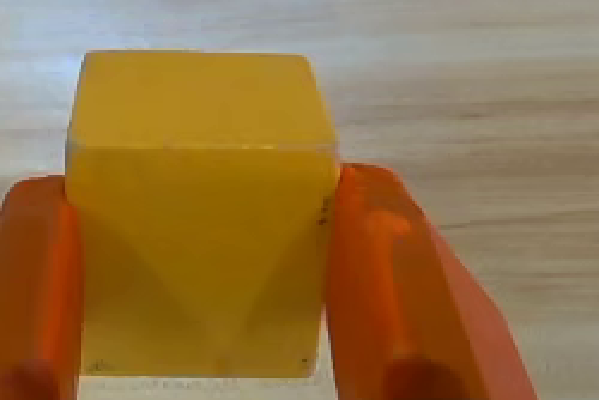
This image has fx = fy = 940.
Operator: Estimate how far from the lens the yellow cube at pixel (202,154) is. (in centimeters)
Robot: 13.2 cm
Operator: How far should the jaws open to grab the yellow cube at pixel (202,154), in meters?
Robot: 0.036 m
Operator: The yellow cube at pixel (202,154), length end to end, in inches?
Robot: 2.0 in
